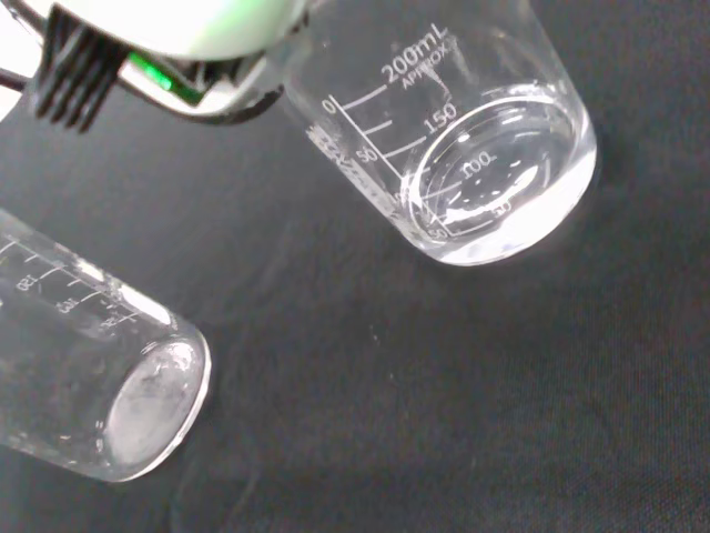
The spot at (671, 455) and the spot at (468, 260) differ in depth, and the closer of them is the spot at (671, 455).
The spot at (22, 207) lies at roughly 484 mm from the camera.
Of the pair the spot at (344, 46) and the spot at (378, 439), the one farther out is the spot at (378, 439).
The direct distance between the spot at (586, 188) and the spot at (22, 207) works out to 423 mm.
A string stretched from the spot at (344, 46) to the spot at (378, 439) would measure 102 mm.
The spot at (629, 120) has a depth from the camera of 194 mm.
A string stretched from the spot at (629, 120) to the spot at (671, 455) would measure 98 mm.
